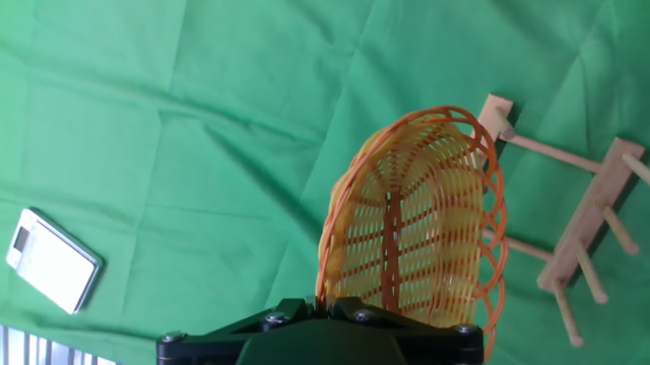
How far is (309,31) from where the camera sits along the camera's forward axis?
1.447ft

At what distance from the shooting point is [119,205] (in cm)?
57.0

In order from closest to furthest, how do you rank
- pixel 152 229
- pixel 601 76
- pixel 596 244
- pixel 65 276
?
pixel 601 76, pixel 596 244, pixel 152 229, pixel 65 276

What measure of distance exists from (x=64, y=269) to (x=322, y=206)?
1.260 ft

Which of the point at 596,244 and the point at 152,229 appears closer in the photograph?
the point at 596,244

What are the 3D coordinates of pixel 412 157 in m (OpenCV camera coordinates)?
(0.043, -0.011, 0.233)

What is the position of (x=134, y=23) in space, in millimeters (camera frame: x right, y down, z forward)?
(-205, -164, 488)

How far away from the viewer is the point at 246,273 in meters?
0.548

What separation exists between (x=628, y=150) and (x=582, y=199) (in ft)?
0.185

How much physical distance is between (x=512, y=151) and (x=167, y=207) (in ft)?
1.273

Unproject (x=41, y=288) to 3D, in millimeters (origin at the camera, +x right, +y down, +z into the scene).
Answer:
(-404, 155, 648)

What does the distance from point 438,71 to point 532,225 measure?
0.171m

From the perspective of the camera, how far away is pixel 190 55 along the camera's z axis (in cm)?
48.2

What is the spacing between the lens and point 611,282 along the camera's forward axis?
43.3cm

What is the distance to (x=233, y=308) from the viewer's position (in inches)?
22.39

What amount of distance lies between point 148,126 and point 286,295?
0.252 m

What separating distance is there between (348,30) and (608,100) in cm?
23.3

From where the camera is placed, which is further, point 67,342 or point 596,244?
point 67,342

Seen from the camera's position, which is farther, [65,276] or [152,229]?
[65,276]

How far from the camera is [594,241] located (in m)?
0.425

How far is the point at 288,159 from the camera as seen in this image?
487mm

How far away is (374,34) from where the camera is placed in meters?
0.425

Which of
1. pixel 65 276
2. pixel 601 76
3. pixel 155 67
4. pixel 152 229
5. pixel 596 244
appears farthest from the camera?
pixel 65 276
